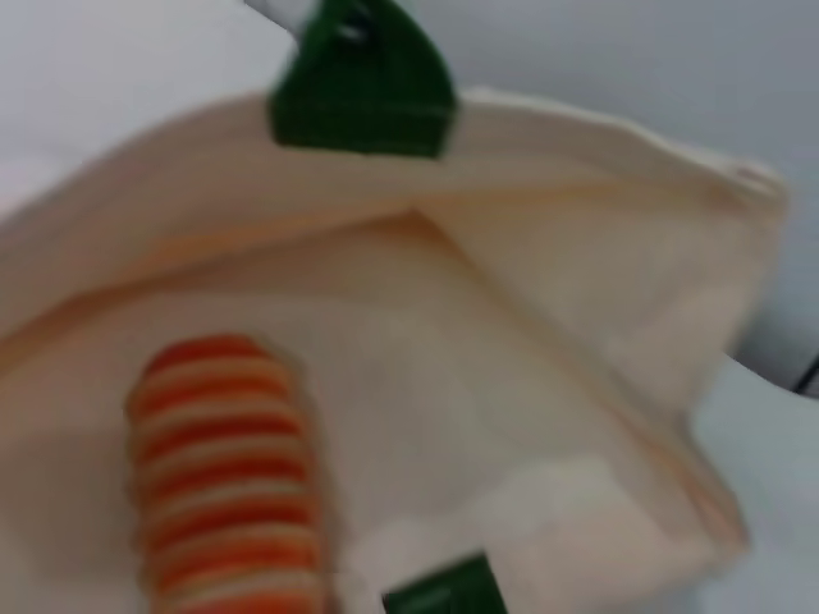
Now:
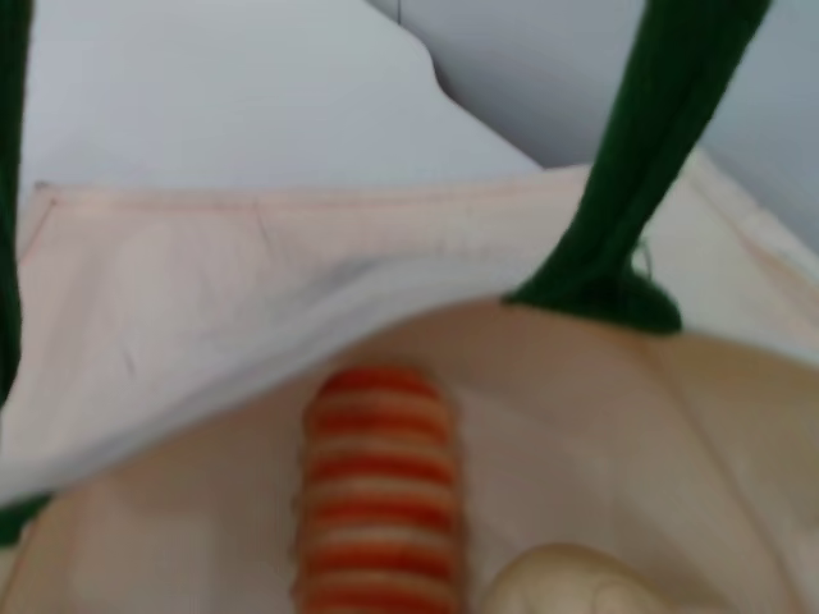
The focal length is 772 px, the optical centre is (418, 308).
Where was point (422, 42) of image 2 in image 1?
[284, 27]
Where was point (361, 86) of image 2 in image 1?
[218, 69]
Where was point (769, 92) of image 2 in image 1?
[614, 49]
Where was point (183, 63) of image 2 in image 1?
[24, 52]
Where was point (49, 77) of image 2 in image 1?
out of view
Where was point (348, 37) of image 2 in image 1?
[205, 22]
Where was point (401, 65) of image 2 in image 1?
[260, 49]
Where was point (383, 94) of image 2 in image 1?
[241, 76]
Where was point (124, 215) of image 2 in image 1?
out of view
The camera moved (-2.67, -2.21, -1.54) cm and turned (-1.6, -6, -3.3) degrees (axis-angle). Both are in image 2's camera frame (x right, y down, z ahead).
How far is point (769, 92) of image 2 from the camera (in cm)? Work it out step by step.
Same point in image 1: (614, 49)
Lens distortion: small
Corrected for the turn = (614, 49) rotated by (1.6, 6, 3.3) degrees = (721, 30)
Shift in y = 30 - 92 = -62 px
Pixels from centre = 30 - 308 = -278 px
Depth = (focal length * move down - pixels from centre * move ahead) / shift = (772 * (-2.21) - (-278) * (-1.54)) / (-62) = (-1706.12 - 428.12) / (-62) = -2134.24 / (-62) = 34.4 cm
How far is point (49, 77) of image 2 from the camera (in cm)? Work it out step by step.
Same point in image 1: out of view, so can't triangulate
Estimated depth: about 50.5 cm
